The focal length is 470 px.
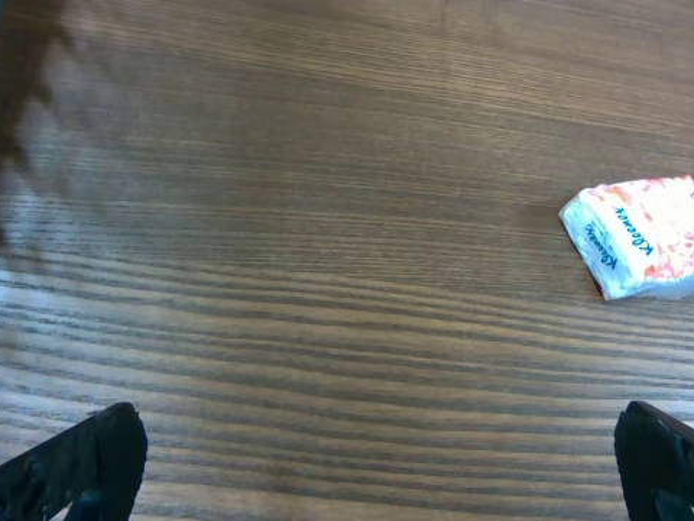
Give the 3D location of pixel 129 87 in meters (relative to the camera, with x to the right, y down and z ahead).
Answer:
(-0.109, -0.087, 0.246)

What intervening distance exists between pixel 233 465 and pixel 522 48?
0.969 feet

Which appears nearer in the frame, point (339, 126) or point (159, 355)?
point (159, 355)

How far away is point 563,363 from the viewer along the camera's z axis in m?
0.21

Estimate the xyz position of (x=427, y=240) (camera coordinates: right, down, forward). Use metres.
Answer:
(0.040, -0.010, 0.232)

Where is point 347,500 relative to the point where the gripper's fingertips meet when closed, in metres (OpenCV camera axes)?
(-0.007, 0.059, 0.087)

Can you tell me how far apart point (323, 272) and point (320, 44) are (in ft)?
0.48

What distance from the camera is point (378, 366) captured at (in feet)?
0.67

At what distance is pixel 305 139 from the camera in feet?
0.81

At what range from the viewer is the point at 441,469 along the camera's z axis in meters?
0.19

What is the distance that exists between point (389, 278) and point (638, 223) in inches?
4.88

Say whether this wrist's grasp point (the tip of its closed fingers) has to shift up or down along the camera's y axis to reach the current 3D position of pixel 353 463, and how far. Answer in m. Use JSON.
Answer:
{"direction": "down", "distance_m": 0.047}

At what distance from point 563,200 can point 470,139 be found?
0.205 feet

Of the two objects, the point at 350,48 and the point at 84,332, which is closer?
the point at 84,332

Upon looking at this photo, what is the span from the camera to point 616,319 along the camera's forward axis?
0.749 ft

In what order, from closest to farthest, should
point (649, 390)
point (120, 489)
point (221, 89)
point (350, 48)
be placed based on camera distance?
point (120, 489) → point (649, 390) → point (221, 89) → point (350, 48)

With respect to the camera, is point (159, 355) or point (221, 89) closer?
point (159, 355)

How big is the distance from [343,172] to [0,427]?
0.17 meters

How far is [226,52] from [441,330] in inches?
7.49

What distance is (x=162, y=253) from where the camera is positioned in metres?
0.21

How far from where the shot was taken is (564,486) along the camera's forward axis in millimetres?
193

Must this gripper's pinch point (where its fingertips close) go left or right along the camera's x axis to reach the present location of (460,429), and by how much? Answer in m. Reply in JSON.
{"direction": "right", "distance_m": 0.042}

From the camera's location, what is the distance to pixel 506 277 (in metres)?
0.23

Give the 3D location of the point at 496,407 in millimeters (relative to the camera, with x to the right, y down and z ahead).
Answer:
(67, 65, 203)

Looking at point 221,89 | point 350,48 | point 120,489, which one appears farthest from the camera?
point 350,48

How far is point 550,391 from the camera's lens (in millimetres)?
209

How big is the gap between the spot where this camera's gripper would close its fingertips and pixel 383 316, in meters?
0.12
